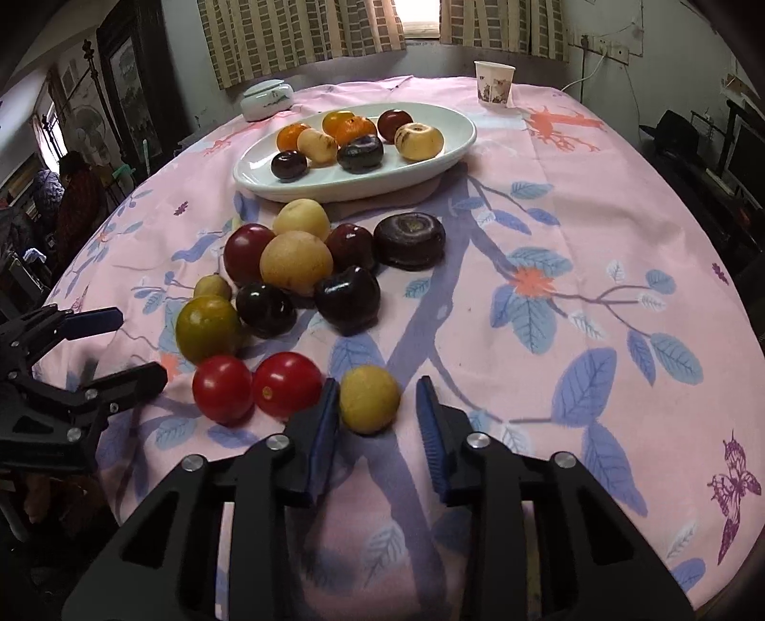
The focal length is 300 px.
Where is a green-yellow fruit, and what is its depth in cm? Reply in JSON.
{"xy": [207, 329], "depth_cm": 12.6}
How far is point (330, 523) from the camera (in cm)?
8.1
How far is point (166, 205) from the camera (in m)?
0.33
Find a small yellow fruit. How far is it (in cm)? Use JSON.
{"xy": [369, 398], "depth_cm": 10.8}
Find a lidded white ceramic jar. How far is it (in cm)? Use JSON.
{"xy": [267, 99], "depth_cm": 51.7}
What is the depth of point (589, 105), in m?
0.72
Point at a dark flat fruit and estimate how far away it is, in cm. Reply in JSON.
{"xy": [409, 241], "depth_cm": 16.5}
